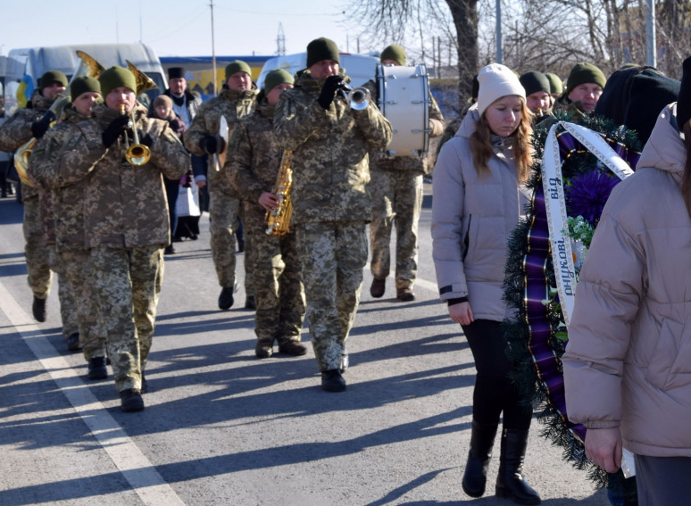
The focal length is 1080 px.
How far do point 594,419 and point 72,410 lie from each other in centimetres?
482

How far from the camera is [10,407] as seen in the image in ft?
23.6

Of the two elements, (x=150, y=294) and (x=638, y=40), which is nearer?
(x=150, y=294)

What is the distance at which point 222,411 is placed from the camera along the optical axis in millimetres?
6839

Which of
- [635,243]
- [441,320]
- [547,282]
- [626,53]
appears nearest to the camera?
[635,243]

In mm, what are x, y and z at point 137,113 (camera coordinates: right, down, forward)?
(-1344, -900, 7040)

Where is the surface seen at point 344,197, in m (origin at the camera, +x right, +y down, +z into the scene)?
(-0.01, -0.37, 7.20)

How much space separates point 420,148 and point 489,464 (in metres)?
6.03

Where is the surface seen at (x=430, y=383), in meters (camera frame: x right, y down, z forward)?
(0.57, 0.87, 7.28)

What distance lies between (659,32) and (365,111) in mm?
14327

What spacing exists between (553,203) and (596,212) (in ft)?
0.52

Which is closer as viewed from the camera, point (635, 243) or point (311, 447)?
point (635, 243)

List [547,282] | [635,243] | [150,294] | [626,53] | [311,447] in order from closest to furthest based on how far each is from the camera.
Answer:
[635,243], [547,282], [311,447], [150,294], [626,53]

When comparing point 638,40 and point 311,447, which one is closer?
point 311,447

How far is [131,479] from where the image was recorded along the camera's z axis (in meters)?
5.60

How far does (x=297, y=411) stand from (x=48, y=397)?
72.0 inches

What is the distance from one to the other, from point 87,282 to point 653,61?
12.0m

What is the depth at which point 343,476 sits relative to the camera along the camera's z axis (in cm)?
552

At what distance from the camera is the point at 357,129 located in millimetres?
7295

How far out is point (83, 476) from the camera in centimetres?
571

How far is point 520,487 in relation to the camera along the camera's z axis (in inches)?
196

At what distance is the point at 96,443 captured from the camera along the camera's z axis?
6.26 metres

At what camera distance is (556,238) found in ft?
11.7
